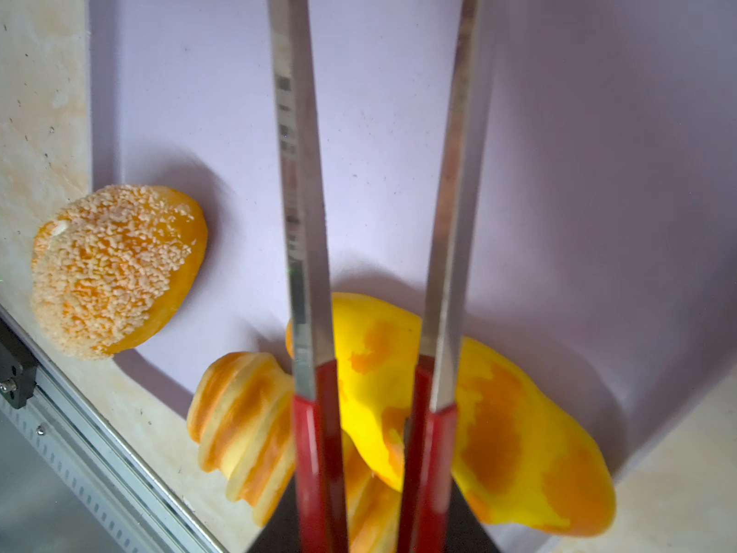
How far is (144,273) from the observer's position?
0.436ft

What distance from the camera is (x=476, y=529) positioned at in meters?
0.061

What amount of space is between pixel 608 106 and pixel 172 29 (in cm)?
17.6

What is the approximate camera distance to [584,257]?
0.104 metres

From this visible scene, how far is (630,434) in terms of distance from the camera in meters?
0.113

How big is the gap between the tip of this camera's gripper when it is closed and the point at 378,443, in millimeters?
13

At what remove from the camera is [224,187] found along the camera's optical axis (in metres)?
0.151

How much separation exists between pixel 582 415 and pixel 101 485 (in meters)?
0.391

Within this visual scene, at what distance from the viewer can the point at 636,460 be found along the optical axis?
4.56 inches

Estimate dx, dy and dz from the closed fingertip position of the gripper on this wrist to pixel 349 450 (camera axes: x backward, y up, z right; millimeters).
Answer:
(-37, -20, -7)

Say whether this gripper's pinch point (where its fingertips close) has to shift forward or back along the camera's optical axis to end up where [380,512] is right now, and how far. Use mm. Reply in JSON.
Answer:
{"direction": "forward", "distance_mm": 30}

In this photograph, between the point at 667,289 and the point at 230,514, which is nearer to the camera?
the point at 667,289

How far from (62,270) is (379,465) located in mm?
145

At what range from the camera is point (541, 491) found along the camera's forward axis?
0.311ft

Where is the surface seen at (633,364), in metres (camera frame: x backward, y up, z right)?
(-0.107, -0.028, 0.092)

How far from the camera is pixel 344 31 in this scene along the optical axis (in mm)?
111

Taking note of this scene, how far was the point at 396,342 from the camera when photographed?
0.110 meters

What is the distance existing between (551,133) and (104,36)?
0.202 m

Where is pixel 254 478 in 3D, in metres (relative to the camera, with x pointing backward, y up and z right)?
(-0.132, -0.080, -0.048)

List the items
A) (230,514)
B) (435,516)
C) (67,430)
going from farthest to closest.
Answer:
1. (67,430)
2. (230,514)
3. (435,516)

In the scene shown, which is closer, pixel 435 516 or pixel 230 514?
pixel 435 516

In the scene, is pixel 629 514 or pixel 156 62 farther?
pixel 156 62

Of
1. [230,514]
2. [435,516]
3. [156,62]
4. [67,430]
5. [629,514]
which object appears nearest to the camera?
[435,516]

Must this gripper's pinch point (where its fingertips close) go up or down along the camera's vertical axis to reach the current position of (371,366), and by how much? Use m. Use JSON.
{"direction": "up", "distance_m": 0.020}

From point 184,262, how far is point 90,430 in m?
0.245

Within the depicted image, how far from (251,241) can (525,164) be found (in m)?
0.123

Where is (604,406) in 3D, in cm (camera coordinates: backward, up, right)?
(-11.4, -4.4, 8.6)
